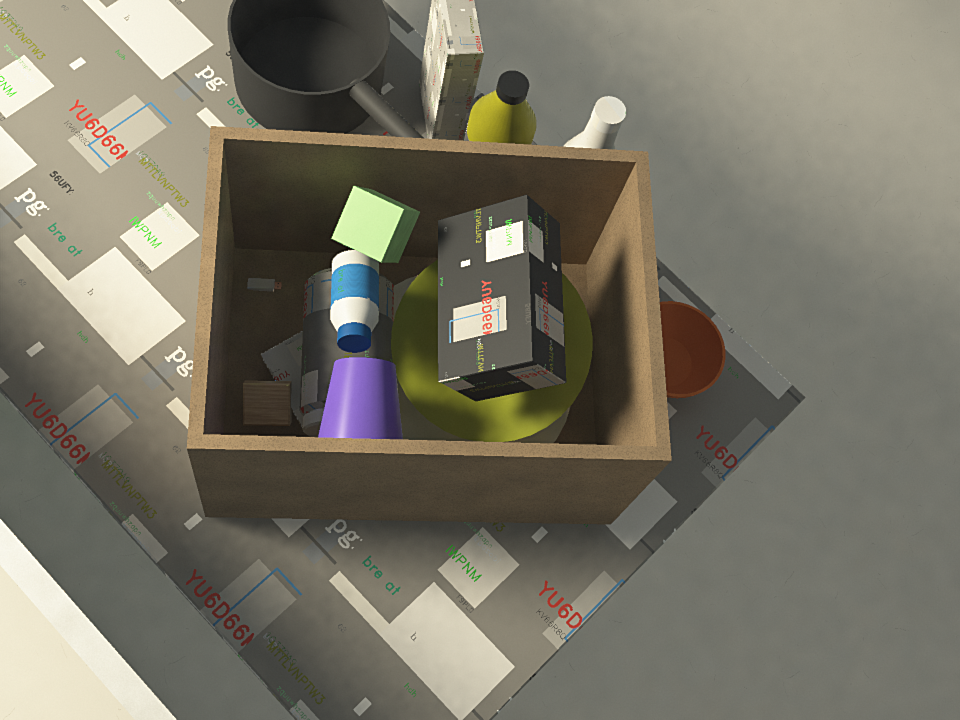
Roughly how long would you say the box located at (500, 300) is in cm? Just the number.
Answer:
17.2
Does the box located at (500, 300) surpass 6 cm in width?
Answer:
yes
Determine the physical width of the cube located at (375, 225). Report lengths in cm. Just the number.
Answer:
6.4
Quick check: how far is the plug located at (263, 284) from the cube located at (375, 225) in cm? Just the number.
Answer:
22.5
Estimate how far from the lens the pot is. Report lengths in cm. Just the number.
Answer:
139.8
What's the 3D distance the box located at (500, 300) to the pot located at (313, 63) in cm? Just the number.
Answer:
46.9
